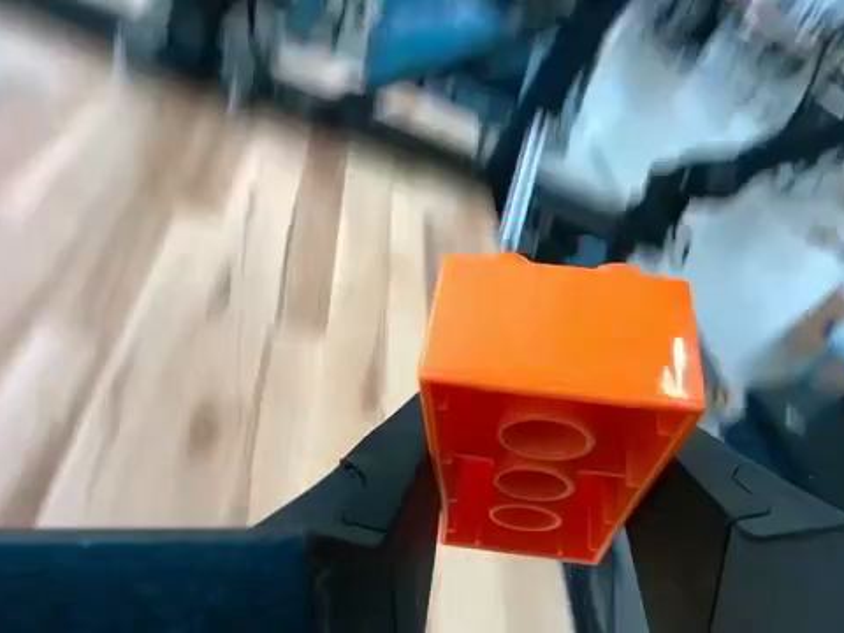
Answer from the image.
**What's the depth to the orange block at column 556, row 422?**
about 0.08 m

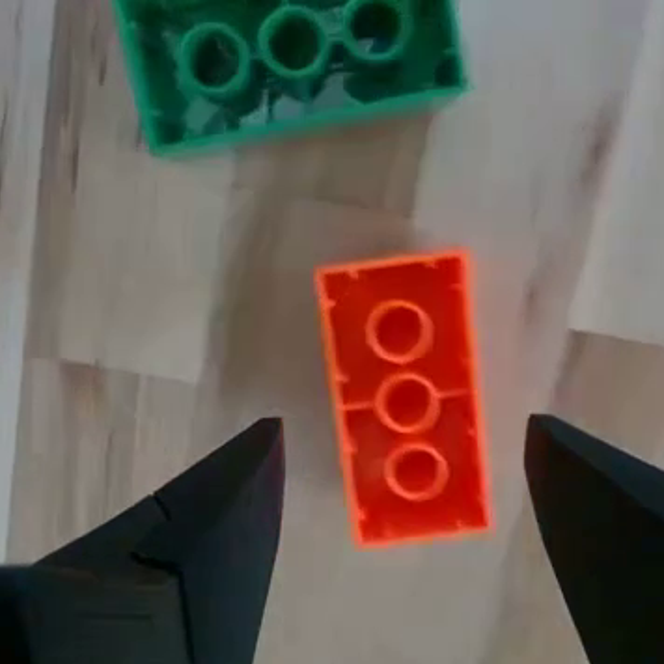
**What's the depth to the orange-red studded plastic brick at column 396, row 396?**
about 0.13 m

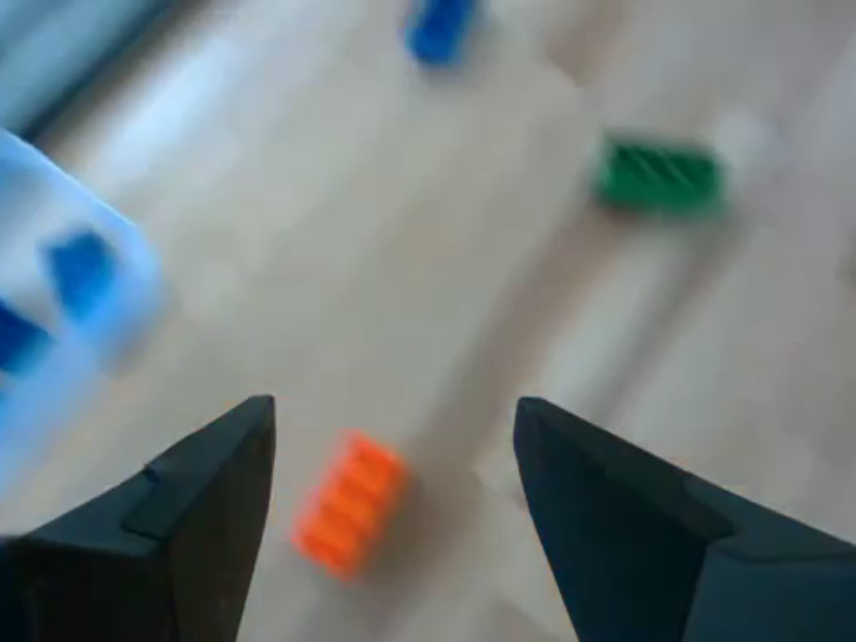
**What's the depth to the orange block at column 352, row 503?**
about 0.29 m

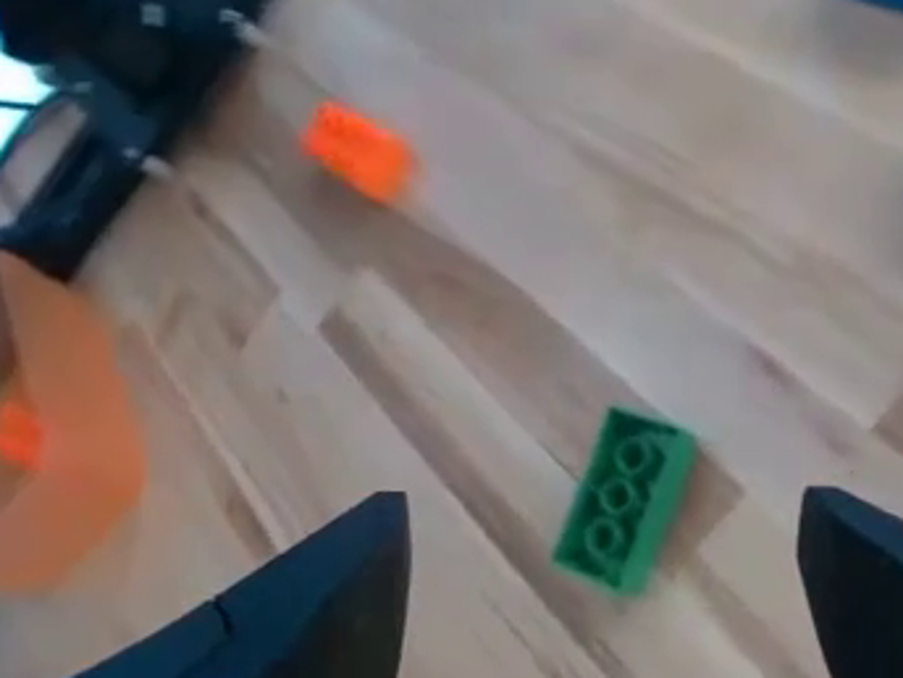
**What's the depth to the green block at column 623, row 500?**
about 0.32 m

